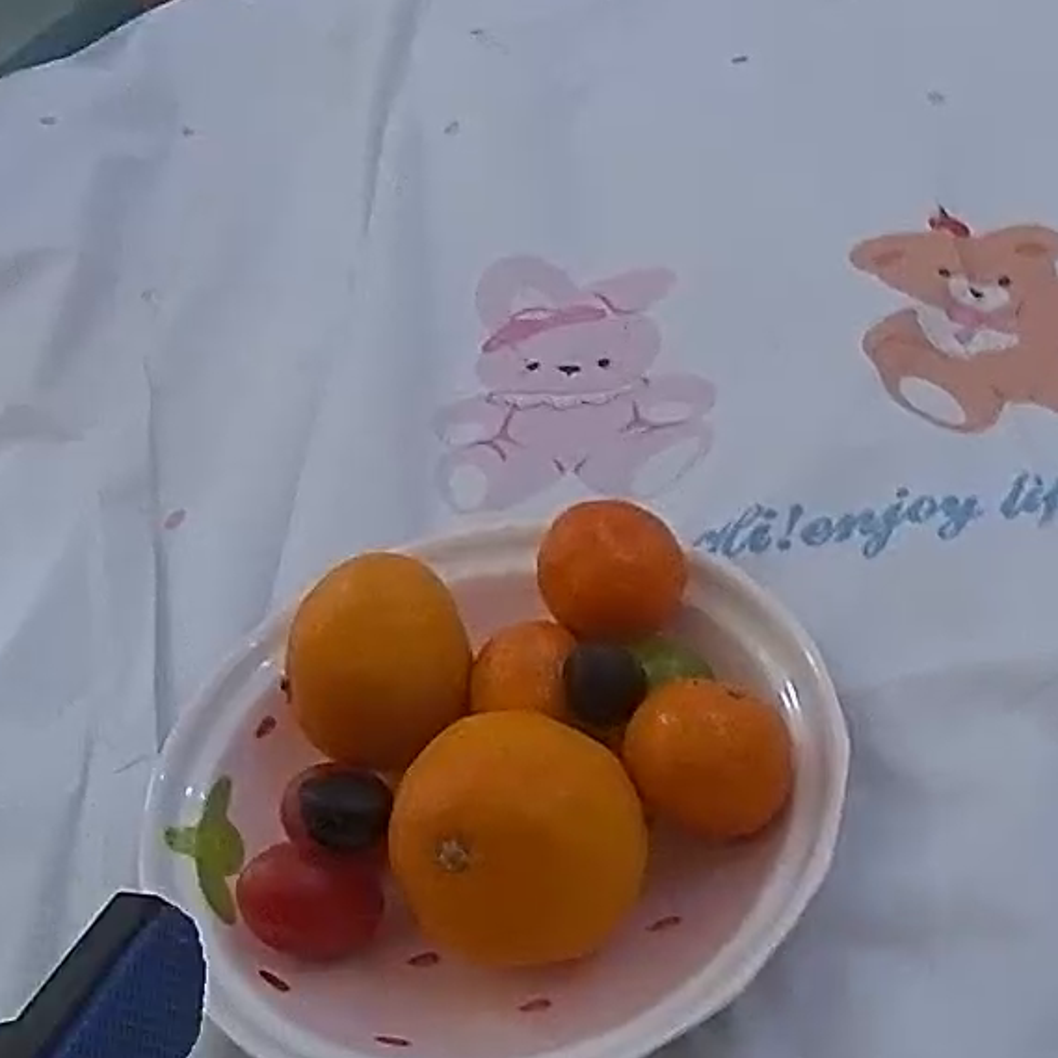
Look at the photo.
Image-space vertical direction of the pink oval plate @ (400, 1023) relative to the like dark fruit @ (339, 813): up or down?
A: up
B: down
B: down
Based on the photo, is the orange @ (514, 837) too wide to grip with fingers that open to 100 mm?
A: No
B: Yes
A: No
Which way, left or right, should the like dark fruit @ (339, 813) be dragged across the image to reach the orange @ (514, 837)?
A: right
B: left
A: right
In the camera image, is the pink oval plate @ (400, 1023) up or down from the orange @ (514, 837)?
A: up
B: down
B: down
